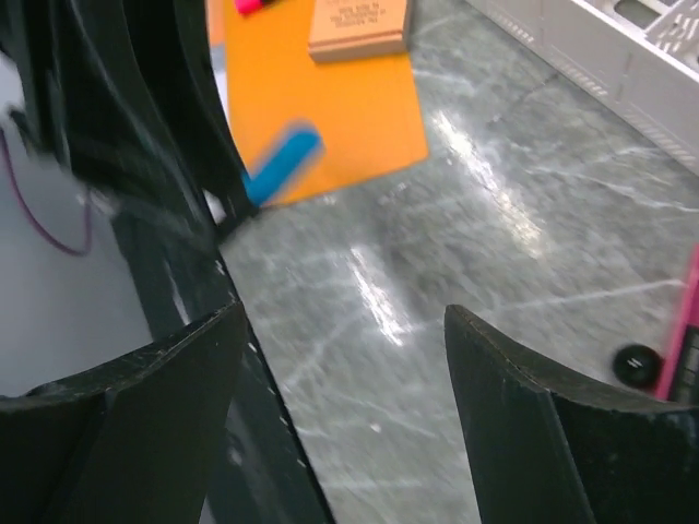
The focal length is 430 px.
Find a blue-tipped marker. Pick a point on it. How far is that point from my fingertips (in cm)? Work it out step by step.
Where the fingertips would meet: at (342, 313), depth ≈ 14.9 cm
Blue-tipped marker: at (299, 146), depth ≈ 18.4 cm
Forward = object depth - fingertip depth = 18.4 - 14.9 = 3.5 cm
Right of the fingertips ≈ -2.0 cm
Down from the fingertips ≈ -6.7 cm
Straight-line distance = √(forward² + right² + down²) = √(3.5² + (-2.0)² + (-6.7)²) = 7.8 cm
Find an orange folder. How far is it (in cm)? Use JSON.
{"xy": [363, 106], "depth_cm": 43.9}
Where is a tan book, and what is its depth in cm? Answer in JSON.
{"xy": [351, 30], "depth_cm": 43.8}
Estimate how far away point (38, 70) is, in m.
0.19
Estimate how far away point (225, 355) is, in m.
0.13
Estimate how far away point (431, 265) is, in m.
0.38
